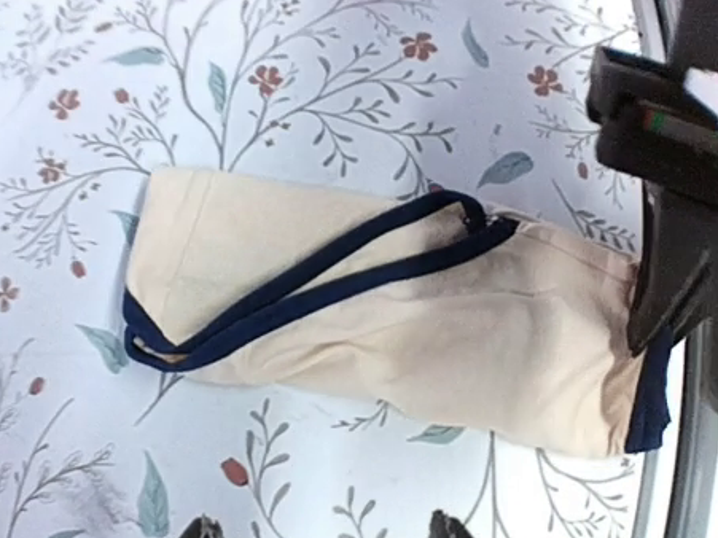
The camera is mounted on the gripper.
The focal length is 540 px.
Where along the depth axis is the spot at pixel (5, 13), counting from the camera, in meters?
approx. 0.235 meters
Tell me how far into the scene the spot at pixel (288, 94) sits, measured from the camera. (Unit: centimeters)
approx. 22.7 centimeters
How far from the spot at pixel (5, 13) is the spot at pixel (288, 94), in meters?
approx. 0.179 meters
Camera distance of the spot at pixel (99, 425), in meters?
approx. 0.179 meters
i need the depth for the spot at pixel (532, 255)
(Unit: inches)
approx. 7.9 inches
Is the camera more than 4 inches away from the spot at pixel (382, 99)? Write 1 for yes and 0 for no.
1
